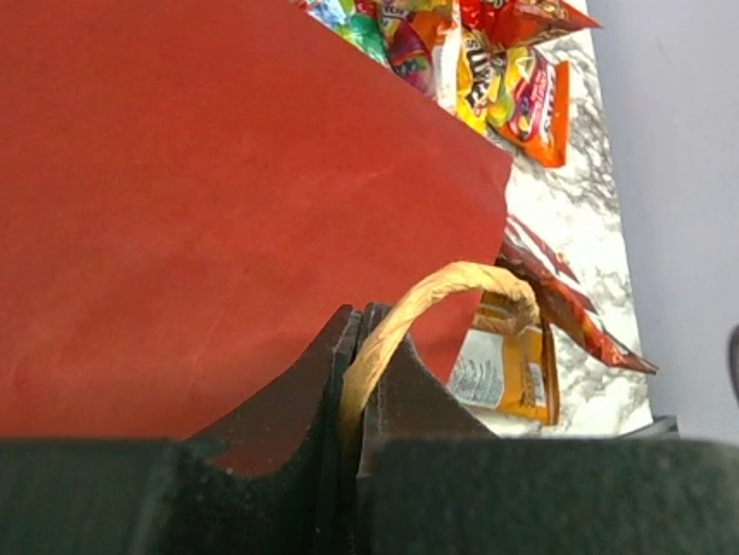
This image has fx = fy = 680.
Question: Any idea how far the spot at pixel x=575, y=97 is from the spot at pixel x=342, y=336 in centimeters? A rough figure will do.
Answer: 79 cm

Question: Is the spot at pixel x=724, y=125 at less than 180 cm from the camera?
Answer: yes

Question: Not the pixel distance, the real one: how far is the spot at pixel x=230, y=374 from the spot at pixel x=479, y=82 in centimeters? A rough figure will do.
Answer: 51 cm

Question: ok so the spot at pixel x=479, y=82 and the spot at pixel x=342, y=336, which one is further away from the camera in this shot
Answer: the spot at pixel x=479, y=82

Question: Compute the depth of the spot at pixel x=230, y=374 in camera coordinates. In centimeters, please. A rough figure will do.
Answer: 16 cm

